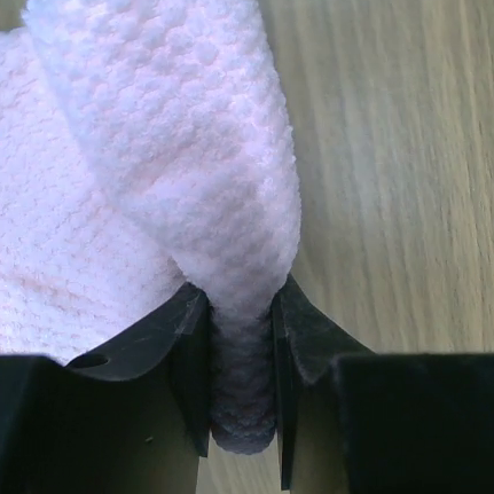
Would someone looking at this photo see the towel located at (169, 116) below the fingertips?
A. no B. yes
A. no
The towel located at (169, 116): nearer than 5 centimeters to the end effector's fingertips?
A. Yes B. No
B. No
